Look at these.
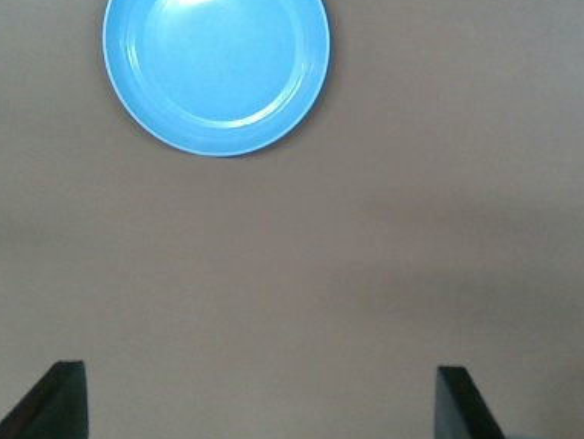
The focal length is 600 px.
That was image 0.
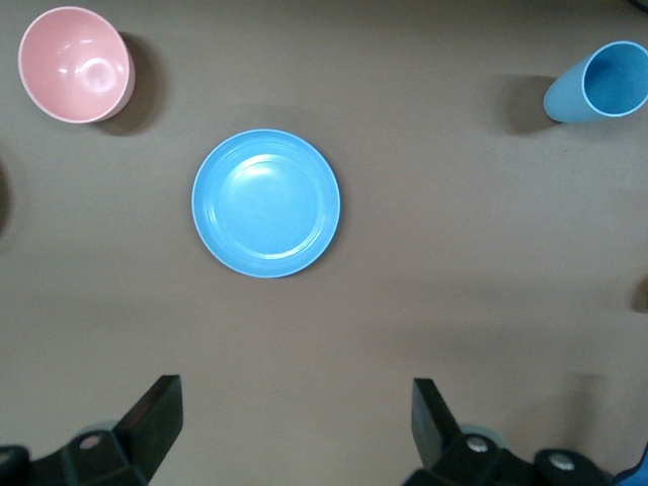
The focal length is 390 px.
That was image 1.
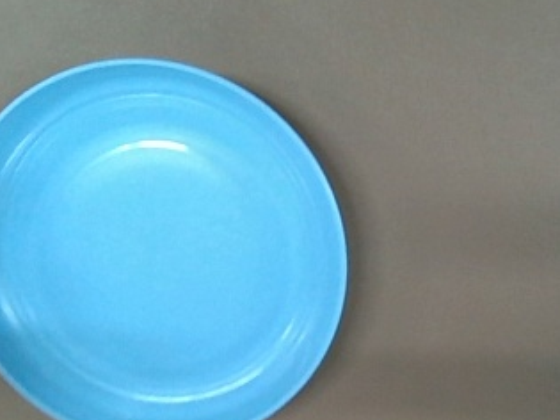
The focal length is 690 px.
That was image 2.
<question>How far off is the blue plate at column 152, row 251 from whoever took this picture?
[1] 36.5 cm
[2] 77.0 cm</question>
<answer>1</answer>
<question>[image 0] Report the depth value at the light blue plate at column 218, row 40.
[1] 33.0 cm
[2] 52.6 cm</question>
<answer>2</answer>
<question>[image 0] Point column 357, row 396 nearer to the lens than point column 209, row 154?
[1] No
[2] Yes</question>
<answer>1</answer>
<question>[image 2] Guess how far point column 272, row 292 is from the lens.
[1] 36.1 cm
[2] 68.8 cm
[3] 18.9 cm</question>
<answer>1</answer>
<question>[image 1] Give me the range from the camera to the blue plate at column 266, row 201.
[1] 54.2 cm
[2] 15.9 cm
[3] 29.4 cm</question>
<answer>1</answer>
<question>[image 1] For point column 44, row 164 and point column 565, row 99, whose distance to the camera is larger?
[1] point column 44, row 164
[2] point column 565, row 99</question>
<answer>1</answer>
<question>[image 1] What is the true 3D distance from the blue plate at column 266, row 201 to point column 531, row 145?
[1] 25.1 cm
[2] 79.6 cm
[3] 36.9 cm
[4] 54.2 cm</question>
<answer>3</answer>
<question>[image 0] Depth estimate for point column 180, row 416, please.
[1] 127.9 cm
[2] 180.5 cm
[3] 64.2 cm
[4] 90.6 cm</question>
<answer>3</answer>
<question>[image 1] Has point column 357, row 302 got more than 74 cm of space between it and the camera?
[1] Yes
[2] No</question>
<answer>2</answer>
